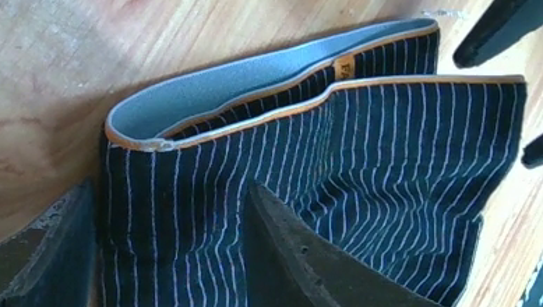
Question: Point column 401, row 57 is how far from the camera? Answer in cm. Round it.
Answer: 22 cm

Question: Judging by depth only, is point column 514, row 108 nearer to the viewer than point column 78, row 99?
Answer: no

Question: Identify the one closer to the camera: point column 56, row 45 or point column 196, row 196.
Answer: point column 56, row 45

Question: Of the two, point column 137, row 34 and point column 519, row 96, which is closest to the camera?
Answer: point column 137, row 34

